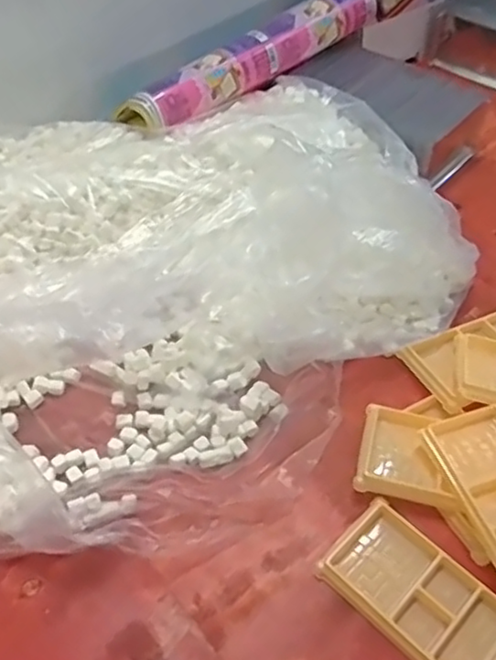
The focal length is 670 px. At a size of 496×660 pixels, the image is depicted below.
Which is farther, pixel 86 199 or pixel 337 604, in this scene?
pixel 86 199

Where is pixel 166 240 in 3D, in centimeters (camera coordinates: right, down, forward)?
(-7.9, -8.7, 64.9)

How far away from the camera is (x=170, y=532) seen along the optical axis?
507mm

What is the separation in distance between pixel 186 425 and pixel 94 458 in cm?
7.8

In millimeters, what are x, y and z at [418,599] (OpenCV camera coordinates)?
(123, 193, 478)

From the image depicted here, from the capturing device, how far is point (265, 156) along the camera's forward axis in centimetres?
69.3

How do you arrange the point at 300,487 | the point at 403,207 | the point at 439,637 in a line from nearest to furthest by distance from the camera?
1. the point at 439,637
2. the point at 300,487
3. the point at 403,207

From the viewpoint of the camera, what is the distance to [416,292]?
0.643 meters

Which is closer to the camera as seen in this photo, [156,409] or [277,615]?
[277,615]

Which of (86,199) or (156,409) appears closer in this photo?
(156,409)

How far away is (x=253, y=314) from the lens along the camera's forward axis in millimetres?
587

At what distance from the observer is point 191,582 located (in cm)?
48.7

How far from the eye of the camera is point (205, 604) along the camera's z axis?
0.479 meters

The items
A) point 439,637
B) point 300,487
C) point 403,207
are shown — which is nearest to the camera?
point 439,637

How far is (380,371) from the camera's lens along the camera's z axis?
608 millimetres

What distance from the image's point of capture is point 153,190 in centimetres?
66.7

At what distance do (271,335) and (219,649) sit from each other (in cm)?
24.1

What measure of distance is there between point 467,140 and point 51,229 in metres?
0.524

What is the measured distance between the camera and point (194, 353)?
612 mm

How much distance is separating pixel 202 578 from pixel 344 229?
331mm

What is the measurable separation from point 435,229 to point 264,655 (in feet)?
1.259

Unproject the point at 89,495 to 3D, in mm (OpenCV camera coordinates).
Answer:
(-121, 126, 518)

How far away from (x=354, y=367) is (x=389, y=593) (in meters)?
0.203
